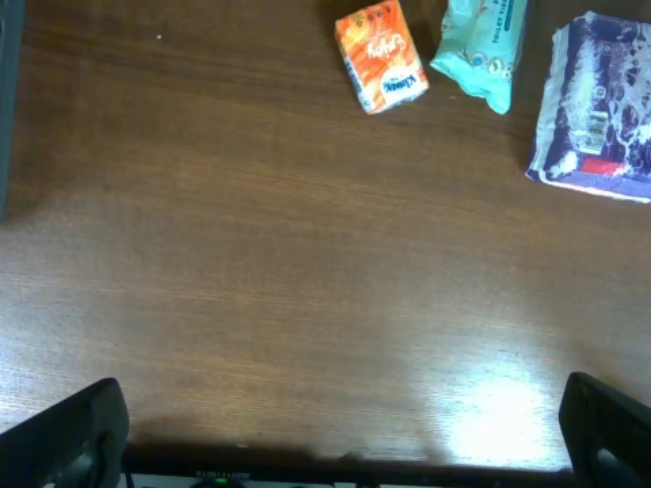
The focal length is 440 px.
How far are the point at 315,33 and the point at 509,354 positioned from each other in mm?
340

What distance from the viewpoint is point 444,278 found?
400 mm

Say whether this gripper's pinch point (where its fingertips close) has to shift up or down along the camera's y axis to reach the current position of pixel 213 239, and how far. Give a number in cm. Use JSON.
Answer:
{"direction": "up", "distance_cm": 3.8}

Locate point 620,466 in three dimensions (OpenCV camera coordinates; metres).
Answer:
(0.051, 0.038, 0.073)

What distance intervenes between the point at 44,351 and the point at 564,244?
0.470 metres

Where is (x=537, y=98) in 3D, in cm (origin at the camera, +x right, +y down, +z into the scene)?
(19.3, -13.2, 38.8)

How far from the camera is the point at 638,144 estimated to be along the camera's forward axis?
337mm

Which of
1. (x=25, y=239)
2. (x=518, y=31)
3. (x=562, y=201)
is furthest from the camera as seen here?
(x=562, y=201)

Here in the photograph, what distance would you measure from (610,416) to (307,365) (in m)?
0.337

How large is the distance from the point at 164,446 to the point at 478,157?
377mm

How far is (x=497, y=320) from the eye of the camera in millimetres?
410

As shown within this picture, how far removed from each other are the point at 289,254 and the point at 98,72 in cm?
20.7

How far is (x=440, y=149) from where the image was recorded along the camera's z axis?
1.262ft

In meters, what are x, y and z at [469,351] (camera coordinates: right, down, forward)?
(0.137, 0.102, 0.411)

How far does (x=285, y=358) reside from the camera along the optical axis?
15.47 inches

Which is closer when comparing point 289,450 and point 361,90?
point 361,90

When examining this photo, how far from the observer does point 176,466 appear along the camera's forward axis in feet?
1.229

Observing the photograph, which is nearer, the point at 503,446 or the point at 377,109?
the point at 377,109

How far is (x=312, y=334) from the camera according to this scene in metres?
0.393

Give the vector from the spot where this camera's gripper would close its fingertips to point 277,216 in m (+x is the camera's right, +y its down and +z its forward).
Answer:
(-0.044, -0.057, 0.282)

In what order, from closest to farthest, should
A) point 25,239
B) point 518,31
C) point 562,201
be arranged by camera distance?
1. point 518,31
2. point 25,239
3. point 562,201

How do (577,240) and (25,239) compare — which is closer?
(25,239)

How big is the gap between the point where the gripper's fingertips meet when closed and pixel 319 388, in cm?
32.0

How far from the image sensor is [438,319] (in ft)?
1.325

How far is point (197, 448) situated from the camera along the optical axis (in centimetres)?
39.4

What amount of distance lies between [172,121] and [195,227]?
8.7 centimetres

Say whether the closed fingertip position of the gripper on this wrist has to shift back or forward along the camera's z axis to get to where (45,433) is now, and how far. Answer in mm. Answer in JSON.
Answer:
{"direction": "back", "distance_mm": 21}
